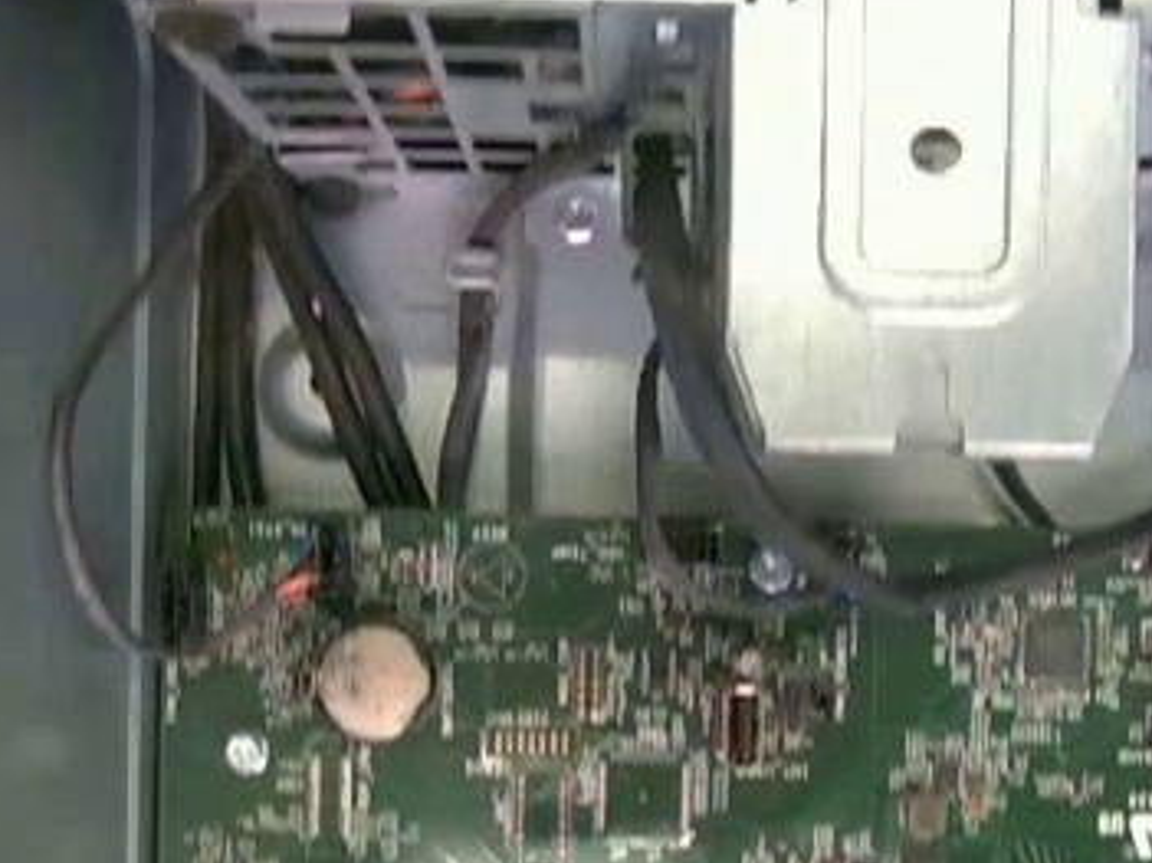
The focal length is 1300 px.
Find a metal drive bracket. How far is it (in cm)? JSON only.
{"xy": [927, 267], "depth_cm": 15.4}
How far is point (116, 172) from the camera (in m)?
0.217
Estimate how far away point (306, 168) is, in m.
0.239
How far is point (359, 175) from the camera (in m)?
0.244
